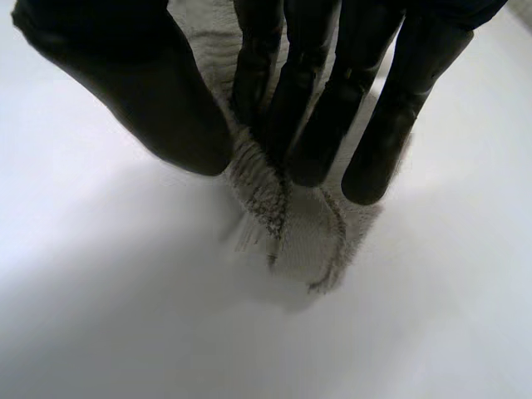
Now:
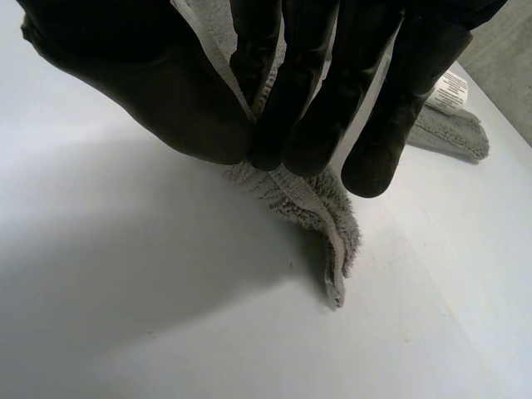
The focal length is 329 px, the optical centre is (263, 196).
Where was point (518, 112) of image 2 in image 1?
out of view
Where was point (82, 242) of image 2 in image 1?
[111, 264]
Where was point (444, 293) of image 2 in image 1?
[451, 285]
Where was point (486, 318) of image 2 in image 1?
[498, 307]
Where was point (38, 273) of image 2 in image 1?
[80, 292]
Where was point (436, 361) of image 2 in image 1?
[434, 350]
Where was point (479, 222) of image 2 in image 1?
[506, 205]
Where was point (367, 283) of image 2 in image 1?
[367, 280]
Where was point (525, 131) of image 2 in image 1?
out of view
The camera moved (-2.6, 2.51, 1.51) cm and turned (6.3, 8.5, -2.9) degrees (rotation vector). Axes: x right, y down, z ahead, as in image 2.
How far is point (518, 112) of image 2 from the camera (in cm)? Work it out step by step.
Match in image 1: out of view, so can't triangulate
Estimated depth ≈ 59.1 cm
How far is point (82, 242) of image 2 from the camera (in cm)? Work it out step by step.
Match in image 1: (111, 264)
Lens distortion: small
Corrected for the turn = (111, 264) rotated by (-6.3, -8.5, 2.9) degrees = (36, 301)
Parallax in y = 301 - 242 = 59 px
Pixels from centre = 301 - 196 = 105 px
Depth = (focal length * move down - pixels from centre * move ahead) / parallax = (329 * 2.51 - 105 * 1.51) / 59 = (825.79 - 158.55) / 59 = 667.24 / 59 = 11.3 cm
